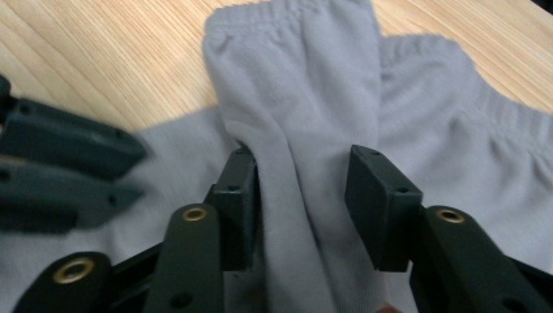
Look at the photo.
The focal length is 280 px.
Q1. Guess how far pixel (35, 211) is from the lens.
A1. 0.080 meters.

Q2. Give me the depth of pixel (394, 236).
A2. 0.072 meters.

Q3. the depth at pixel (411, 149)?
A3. 0.144 meters.

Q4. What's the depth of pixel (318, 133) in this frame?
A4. 0.118 meters.

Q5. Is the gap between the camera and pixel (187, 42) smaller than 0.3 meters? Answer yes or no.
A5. Yes.

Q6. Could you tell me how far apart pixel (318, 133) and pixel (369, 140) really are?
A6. 0.025 meters.

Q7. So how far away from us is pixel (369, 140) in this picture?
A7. 0.125 meters.

